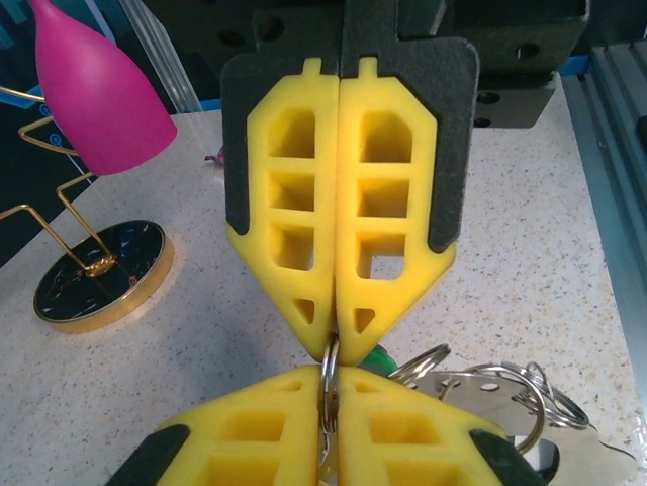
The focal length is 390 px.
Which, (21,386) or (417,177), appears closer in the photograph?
(417,177)

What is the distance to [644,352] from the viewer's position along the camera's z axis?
0.25 m

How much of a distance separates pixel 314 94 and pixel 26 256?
0.61 metres

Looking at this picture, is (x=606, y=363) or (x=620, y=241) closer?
(x=606, y=363)

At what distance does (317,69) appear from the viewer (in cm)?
8.0

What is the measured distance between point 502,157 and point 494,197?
7.0 centimetres

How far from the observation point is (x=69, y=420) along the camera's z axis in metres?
0.33

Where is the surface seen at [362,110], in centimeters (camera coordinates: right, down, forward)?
(0.8, -2.6, 7.9)

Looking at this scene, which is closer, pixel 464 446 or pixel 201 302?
pixel 464 446

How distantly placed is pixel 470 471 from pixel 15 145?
2.290 ft

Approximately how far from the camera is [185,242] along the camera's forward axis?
466 mm

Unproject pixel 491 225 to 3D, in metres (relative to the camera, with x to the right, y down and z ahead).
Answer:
(0.156, -0.016, 0.363)

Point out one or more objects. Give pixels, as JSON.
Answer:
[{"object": "thin metal keyring", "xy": [329, 367]}, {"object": "keys", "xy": [475, 390]}]

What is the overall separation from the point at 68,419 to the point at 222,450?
0.35 m

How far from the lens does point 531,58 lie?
101 millimetres

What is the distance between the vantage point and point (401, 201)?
8.8cm

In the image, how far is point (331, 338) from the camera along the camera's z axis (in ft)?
0.29

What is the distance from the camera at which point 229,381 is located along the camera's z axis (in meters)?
0.32
